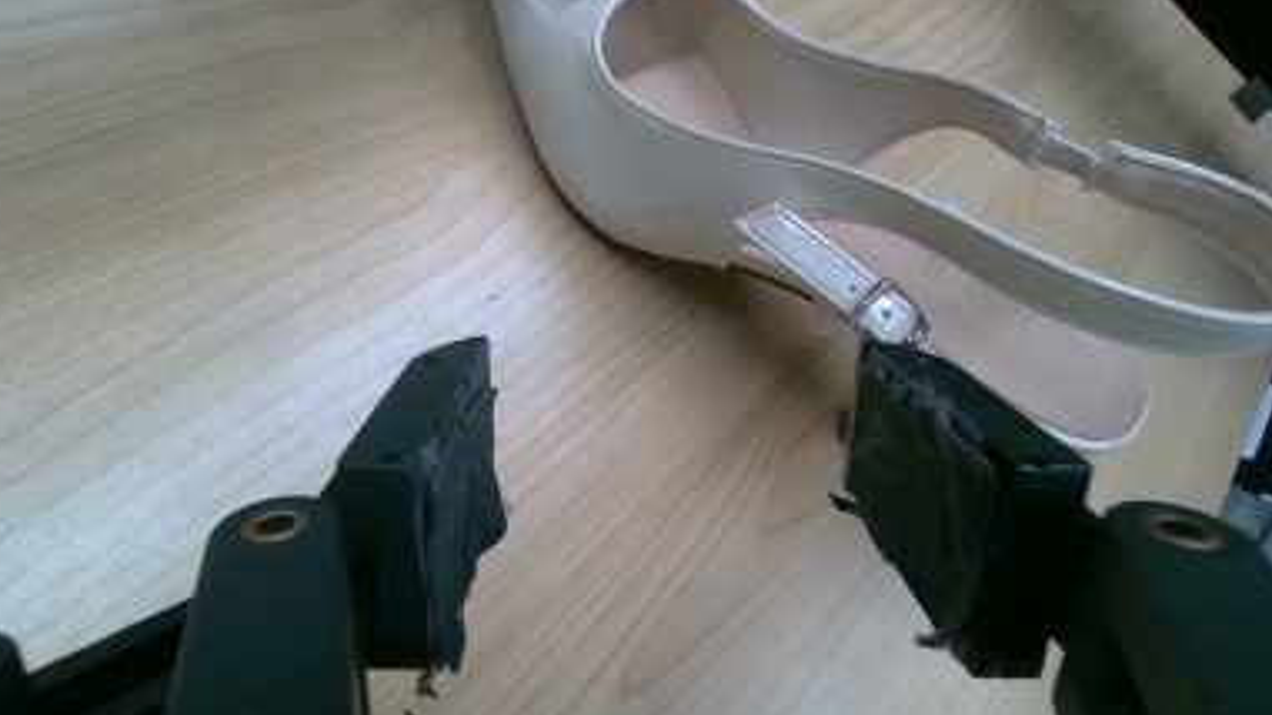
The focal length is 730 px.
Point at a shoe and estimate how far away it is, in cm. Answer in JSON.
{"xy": [629, 58], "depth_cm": 24.3}
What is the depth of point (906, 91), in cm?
18.9
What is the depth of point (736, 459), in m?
0.203
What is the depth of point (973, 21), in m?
0.345
